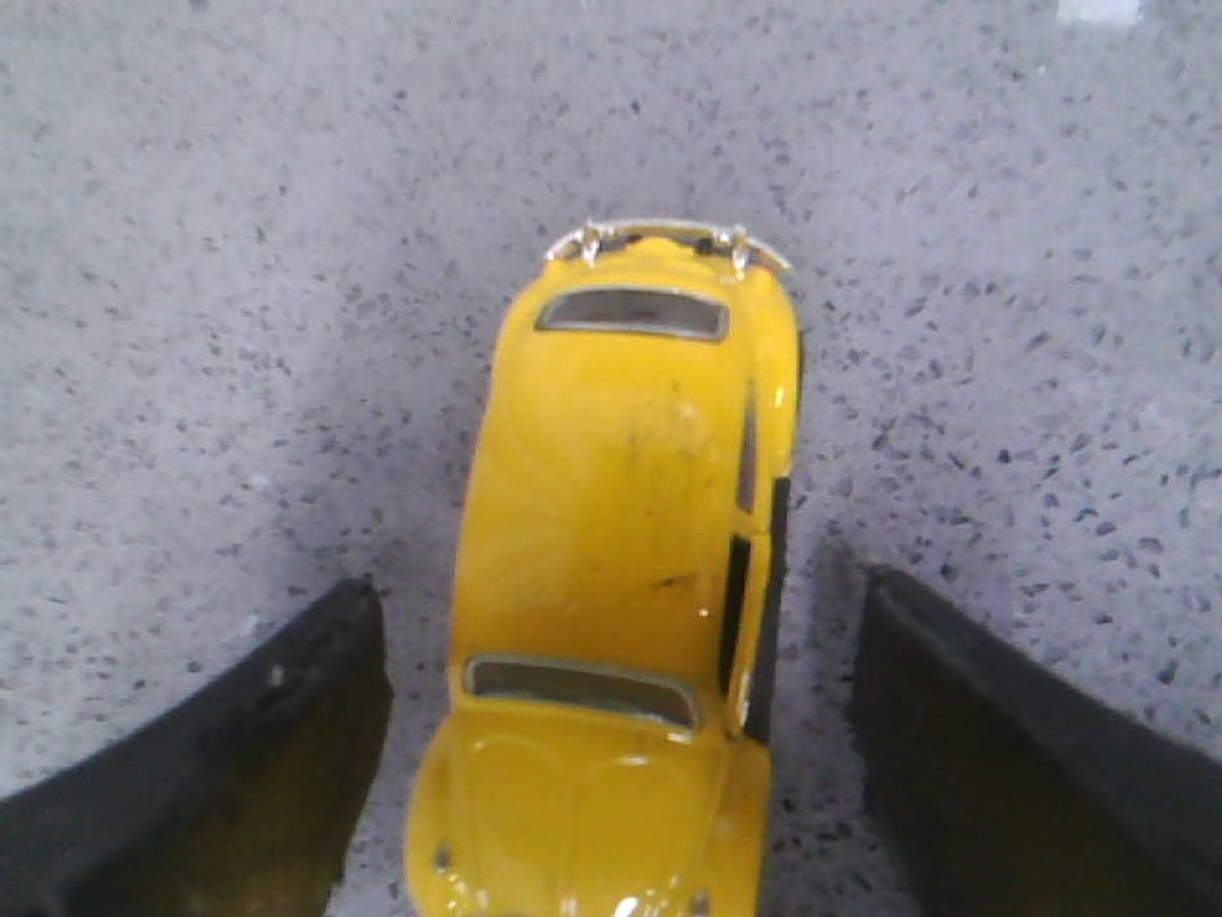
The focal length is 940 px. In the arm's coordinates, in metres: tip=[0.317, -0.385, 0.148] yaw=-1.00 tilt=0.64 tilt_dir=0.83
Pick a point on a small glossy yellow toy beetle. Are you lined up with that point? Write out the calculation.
Small glossy yellow toy beetle: pixel (596, 772)
Where the gripper would land if lowered straight down: (608, 688)
Gap right in the image ≈ -0.001 m
Gap up in the image ≈ -0.010 m
Image right, in the arm's axes = (cos(yaw), sin(yaw)) = (cos(-1.00), sin(-1.00)) = (0.540, -0.841)
Image up, in the arm's axes = (-sin(yaw), cos(yaw)) = (0.841, 0.540)
Move = gap right × image right + gap up × image up = -0.001 × (0.540, -0.841) + (-0.010) × (0.841, 0.540) = (-0.009, -0.005) m
New position = tip + move = (0.317, -0.385) + (-0.009, -0.005) = (0.308, -0.390) m
Length of the move = √((-0.009)² + (-0.005)²) = 0.010 m
Lined up (within 0.02 m)? 0.010 < 0.02, so yes
